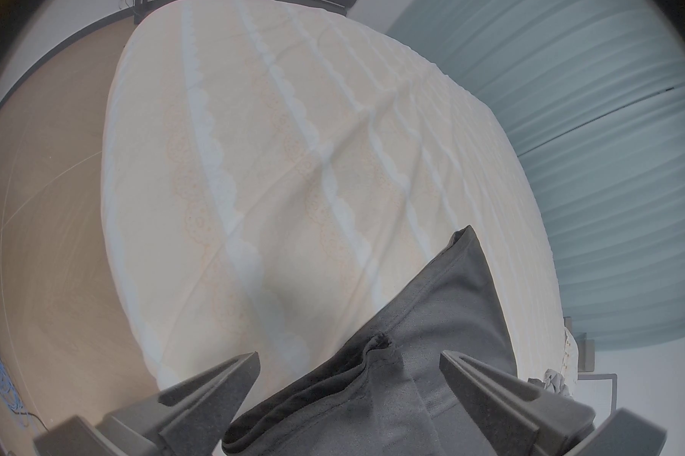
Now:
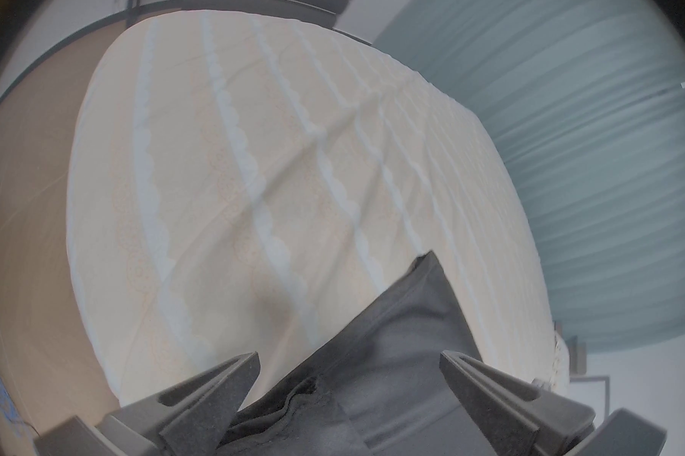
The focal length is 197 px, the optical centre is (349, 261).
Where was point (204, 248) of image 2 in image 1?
[275, 201]
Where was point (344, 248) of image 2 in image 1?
[398, 215]
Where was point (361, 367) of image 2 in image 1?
[418, 329]
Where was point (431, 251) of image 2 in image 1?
[469, 226]
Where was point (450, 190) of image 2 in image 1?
[476, 175]
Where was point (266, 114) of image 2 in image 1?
[318, 90]
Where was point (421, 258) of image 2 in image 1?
[460, 233]
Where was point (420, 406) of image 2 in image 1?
hidden
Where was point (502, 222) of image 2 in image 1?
[520, 211]
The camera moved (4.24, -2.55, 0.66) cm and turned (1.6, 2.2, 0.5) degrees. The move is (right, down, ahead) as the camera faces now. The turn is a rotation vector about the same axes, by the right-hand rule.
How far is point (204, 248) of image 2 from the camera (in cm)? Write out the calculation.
Match in image 1: (275, 201)
Lens distortion: too large to triangulate
Depth by eye ≈ 11.0 cm
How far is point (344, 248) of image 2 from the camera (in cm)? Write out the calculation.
Match in image 1: (398, 215)
Lens distortion: small
Without the rotation = (398, 215) rotated by (-1.6, -2.2, -0.5) degrees = (389, 221)
Shift in x = 389 - 344 = 45 px
Pixels from centre = 389 - 349 = 40 px
Depth = (focal length · move right - pixels from centre · move ahead) / shift = (197 · 4.24 - 40 · 0.66) / 45 = (835.28 - 26.4) / 45 = 808.88 / 45 = 18.0 cm
